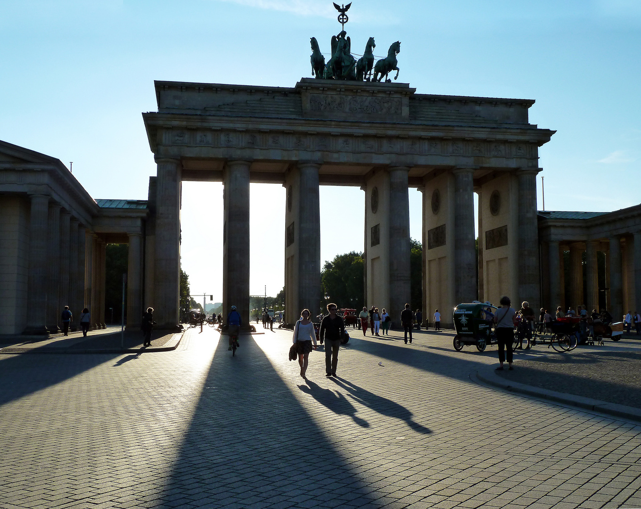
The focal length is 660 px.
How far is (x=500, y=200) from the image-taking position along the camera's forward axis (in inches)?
2213

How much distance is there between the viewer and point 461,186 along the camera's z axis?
52.2m

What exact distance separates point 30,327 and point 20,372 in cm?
1912

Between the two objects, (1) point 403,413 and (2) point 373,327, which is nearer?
(1) point 403,413

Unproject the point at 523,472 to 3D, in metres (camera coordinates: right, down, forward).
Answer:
(2.15, 2.30, 6.96)

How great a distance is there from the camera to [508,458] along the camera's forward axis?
759cm

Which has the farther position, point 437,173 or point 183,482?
point 437,173

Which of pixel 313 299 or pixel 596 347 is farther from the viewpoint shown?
pixel 313 299

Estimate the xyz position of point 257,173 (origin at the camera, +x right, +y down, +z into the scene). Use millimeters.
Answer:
(-5473, -7031, 57250)

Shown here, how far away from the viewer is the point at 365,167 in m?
53.7

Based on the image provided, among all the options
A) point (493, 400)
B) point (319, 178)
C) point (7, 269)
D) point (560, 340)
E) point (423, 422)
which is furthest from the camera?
point (319, 178)

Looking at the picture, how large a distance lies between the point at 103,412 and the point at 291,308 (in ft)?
140

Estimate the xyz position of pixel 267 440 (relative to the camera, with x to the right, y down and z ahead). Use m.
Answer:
(-0.71, 2.50, 8.87)

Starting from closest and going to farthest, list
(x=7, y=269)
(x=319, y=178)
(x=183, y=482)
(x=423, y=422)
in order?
(x=183, y=482)
(x=423, y=422)
(x=7, y=269)
(x=319, y=178)

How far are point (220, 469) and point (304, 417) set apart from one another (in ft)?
11.3

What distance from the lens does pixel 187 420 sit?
10.4 metres

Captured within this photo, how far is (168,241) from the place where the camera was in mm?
48031

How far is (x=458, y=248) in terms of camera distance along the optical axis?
5200cm

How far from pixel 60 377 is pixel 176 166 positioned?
33.9 metres

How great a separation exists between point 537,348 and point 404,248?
23.8 metres

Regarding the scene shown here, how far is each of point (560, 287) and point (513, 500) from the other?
53.7m

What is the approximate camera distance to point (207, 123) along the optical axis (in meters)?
48.4

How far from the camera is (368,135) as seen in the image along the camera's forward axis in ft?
167
